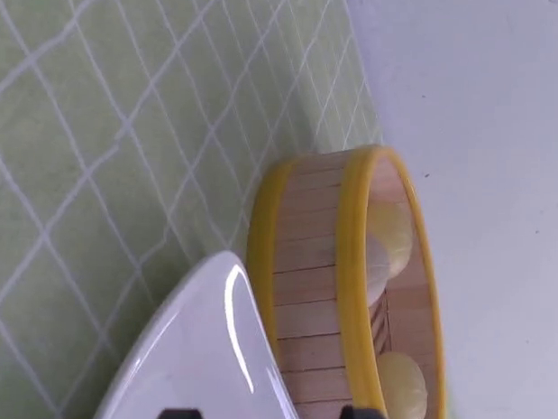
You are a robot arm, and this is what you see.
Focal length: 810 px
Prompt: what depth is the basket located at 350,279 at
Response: 0.417 m

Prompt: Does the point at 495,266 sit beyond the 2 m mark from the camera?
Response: no

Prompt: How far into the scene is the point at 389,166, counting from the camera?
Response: 0.580 m

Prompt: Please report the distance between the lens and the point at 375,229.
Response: 0.592 m

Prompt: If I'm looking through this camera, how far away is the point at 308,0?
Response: 0.650 m

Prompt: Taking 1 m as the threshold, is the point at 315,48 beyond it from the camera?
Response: no

